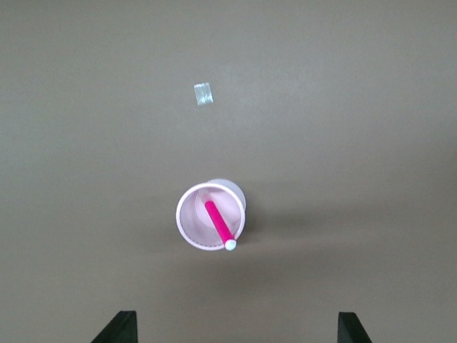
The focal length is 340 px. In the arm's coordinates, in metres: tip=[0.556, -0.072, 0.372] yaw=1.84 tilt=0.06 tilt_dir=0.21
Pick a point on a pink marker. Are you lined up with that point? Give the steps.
Pink marker: at (227, 237)
Spot straight below the gripper: (254, 194)
Gap right in the picture: about -0.035 m
Gap up in the picture: about -0.039 m
Picture right, in the arm's axes = (cos(yaw), sin(yaw)) = (cos(1.84), sin(1.84)) = (-0.266, 0.964)
Picture up, in the arm's axes = (-sin(yaw), cos(yaw)) = (-0.964, -0.266)
Move = gap right * picture right + gap up * picture up = -0.035 * (-0.266, 0.964) + (-0.039) * (-0.964, -0.266) = (0.047, -0.023) m
Target = tip + move = (0.556, -0.072) + (0.047, -0.023) = (0.603, -0.095) m
Distance to move = sqrt(0.047^2 + (-0.023)^2) = 0.052 m
Lined up (within 0.02 m)? 0.052 >= 0.02, so no
